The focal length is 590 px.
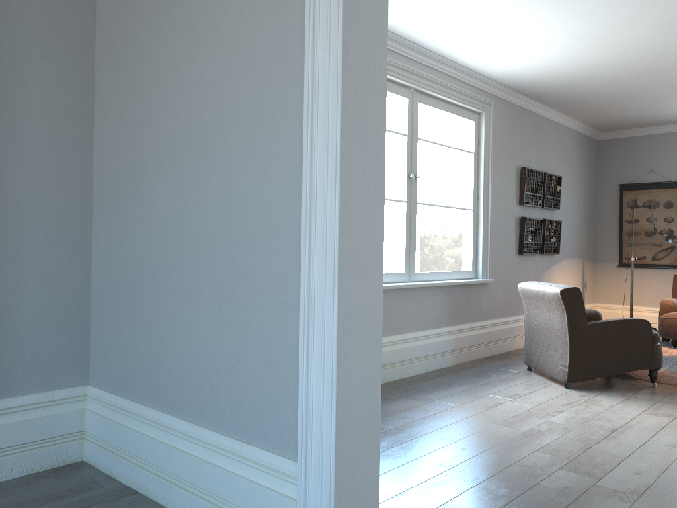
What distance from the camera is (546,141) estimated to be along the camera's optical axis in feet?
22.8

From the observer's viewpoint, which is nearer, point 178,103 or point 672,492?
point 178,103

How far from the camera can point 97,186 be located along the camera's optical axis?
288 centimetres

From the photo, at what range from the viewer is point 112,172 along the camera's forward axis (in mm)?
2778

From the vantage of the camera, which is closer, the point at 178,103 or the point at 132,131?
the point at 178,103

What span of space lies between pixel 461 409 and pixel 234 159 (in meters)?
2.53

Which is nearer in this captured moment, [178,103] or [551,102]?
[178,103]

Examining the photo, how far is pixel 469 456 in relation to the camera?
301cm

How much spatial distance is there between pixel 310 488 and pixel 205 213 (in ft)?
3.53

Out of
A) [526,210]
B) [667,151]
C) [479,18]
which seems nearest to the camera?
[479,18]

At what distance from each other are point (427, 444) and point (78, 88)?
2555 millimetres

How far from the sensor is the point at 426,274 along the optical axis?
5.18 meters

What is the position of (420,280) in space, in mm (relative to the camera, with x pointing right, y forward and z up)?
(723, 5150, -269)

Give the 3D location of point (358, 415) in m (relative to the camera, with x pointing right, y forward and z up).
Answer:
(0.06, 1.86, -0.52)

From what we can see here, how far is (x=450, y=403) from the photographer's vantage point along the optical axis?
4.05m

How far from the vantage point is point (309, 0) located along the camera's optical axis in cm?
184

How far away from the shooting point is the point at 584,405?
4042 mm

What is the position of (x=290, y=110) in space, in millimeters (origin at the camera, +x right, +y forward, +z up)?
(-160, 1953, 466)

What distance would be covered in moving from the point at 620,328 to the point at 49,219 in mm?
4041

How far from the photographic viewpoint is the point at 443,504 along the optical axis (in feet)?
7.98

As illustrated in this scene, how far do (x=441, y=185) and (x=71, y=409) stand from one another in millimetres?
24257

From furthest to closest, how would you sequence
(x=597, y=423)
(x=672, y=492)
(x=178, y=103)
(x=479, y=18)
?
1. (x=479, y=18)
2. (x=597, y=423)
3. (x=672, y=492)
4. (x=178, y=103)

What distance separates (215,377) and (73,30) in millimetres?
1843
